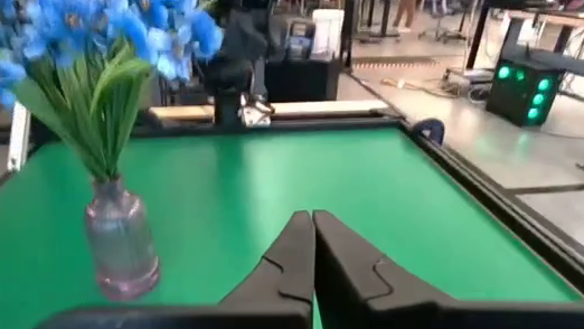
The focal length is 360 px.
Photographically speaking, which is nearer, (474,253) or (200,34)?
(200,34)

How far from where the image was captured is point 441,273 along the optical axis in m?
0.42

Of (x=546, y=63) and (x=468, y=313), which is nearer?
(x=468, y=313)

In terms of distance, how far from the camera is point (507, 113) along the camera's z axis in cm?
350.4

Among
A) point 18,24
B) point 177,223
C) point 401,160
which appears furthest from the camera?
point 401,160

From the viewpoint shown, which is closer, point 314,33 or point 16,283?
point 16,283

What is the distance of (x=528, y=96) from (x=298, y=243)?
12.795 ft

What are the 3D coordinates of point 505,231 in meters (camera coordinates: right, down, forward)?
(0.283, 0.089, 0.498)

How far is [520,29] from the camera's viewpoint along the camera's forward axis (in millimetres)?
3703

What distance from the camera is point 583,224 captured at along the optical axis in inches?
83.22

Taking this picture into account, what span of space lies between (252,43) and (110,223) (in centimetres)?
28.9

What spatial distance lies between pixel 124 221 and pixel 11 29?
0.18 meters

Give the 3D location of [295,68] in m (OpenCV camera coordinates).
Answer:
(0.022, -0.666, 2.552)

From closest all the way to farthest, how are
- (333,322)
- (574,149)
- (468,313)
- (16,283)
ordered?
1. (468,313)
2. (333,322)
3. (16,283)
4. (574,149)

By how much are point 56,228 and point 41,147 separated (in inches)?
11.87

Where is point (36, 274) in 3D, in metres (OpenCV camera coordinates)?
(-0.293, 0.126, 0.393)

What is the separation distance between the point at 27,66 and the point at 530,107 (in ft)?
12.64

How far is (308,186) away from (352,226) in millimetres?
116

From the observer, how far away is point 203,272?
408mm

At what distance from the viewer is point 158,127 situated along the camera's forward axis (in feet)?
2.42

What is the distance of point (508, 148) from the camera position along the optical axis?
2.97 metres

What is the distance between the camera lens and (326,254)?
0.271 feet

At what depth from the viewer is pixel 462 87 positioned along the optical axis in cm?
401.3
